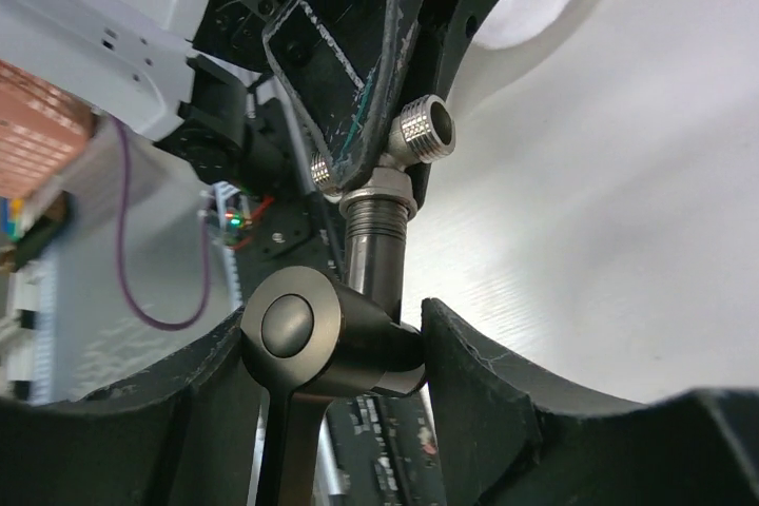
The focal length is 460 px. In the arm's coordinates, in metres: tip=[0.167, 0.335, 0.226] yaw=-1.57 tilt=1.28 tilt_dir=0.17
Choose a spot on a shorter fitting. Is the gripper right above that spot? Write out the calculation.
Shorter fitting: at (388, 187)
Going straight down, the gripper lands at: (346, 305)
Offset right in the image ≈ 0.022 m
Offset up in the image ≈ 0.031 m
Image right, in the arm's axes = (cos(yaw), sin(yaw)) = (cos(-1.57), sin(-1.57)) = (0.001, -1.000)
Image up, in the arm's axes = (-sin(yaw), cos(yaw)) = (1.000, 0.001)
Move = offset right × image right + offset up × image up = 0.022 × (0.001, -1.000) + 0.031 × (1.000, 0.001) = (0.031, -0.022) m
Target = tip + move = (0.167, 0.335) + (0.031, -0.022) = (0.198, 0.313) m
Length of the move = √(0.031² + (-0.022)²) = 0.038 m
Lined up (within 0.02 m)? 0.038 ≥ 0.02, so no
